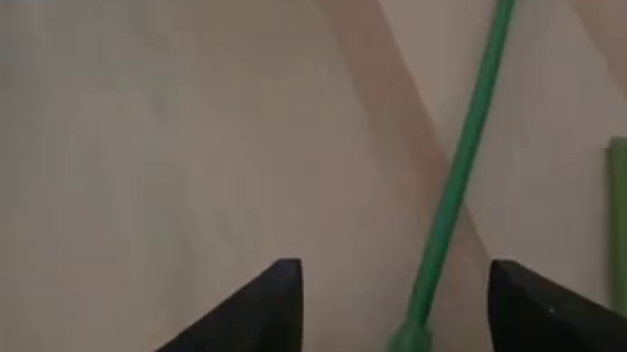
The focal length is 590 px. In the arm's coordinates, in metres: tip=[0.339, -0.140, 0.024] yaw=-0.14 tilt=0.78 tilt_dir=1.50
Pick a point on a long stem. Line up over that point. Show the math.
Long stem: pixel (465, 168)
Spot straight below the gripper: (404, 315)
Error right in the picture ≈ 0.016 m
Error up in the picture ≈ 0.035 m
Picture right, in the arm's axes = (cos(yaw), sin(yaw)) = (cos(-0.14), sin(-0.14)) = (0.990, -0.140)
Picture up, in the arm's axes = (-sin(yaw), cos(yaw)) = (0.140, 0.990)
Move = error right · picture right + error up · picture up = 0.016 · (0.990, -0.140) + 0.035 · (0.140, 0.990) = (0.021, 0.032) m
New position = tip + move = (0.339, -0.140) + (0.021, 0.032) = (0.360, -0.108) m
Distance to move = √(0.021² + 0.032²) = 0.038 m
Lined up before the move (within 0.02 m)? 0.038 ≥ 0.02, so no
